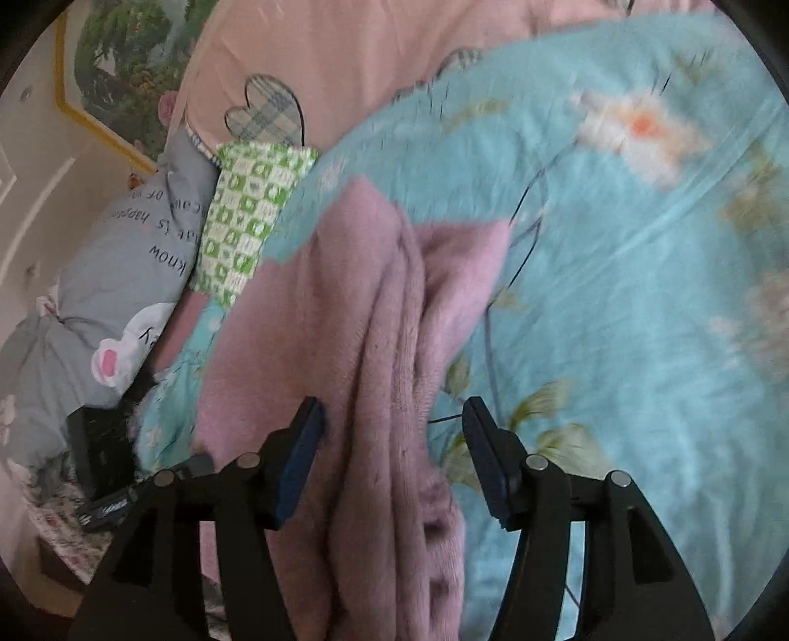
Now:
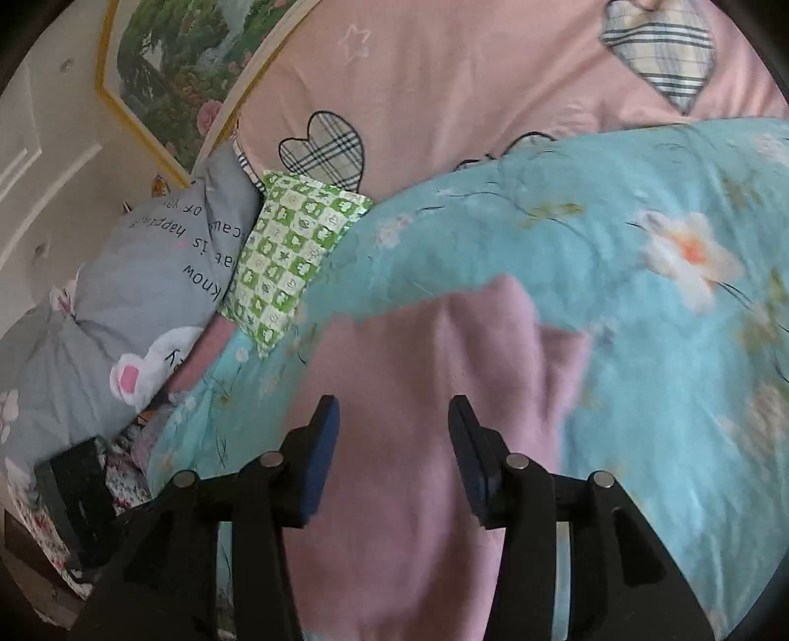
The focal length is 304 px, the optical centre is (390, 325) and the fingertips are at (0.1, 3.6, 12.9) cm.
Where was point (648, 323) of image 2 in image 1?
[588, 204]
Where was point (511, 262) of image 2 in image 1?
[432, 173]
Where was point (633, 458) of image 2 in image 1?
[580, 377]
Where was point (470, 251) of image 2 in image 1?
[394, 174]
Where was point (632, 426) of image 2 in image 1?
[575, 332]
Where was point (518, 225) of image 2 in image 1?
[440, 134]
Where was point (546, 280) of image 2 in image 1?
[465, 182]
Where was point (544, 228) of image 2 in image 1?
[463, 129]
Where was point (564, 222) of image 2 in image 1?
[485, 119]
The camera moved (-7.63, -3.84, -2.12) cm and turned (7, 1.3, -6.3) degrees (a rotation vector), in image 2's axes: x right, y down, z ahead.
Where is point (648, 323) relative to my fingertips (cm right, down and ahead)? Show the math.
In image 1: (588, 204)
Lens distortion: too large to triangulate
Depth by eye ≈ 16.8 cm
Right of the camera ≈ 19.5 cm
Down from the camera ≈ -0.2 cm
From the fingertips = (right, down, depth) - fingertips = (19.5, -0.2, 16.8) - (0.1, 3.6, 12.9) = (19.4, -3.8, 3.9) cm
Would closing now pinch that exact spot? no
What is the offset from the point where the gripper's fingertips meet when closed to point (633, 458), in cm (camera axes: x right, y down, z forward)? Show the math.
In image 1: (580, 377)
Lens distortion: too large to triangulate
Depth by eye ≈ 12.9 cm
Right of the camera ≈ 15.1 cm
Down from the camera ≈ 8.3 cm
From the fingertips = (right, down, depth) - fingertips = (15.1, 8.3, 12.9) - (0.1, 3.6, 12.9) = (15.0, 4.7, 0.0) cm
Would closing now pinch that exact spot? no
